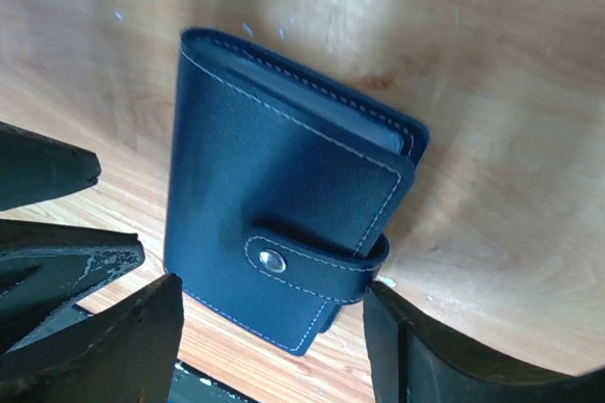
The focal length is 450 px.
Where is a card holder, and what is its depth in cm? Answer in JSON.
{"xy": [295, 153], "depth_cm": 12.3}
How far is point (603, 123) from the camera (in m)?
0.103
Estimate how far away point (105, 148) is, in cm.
18.8
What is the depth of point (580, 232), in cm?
12.0
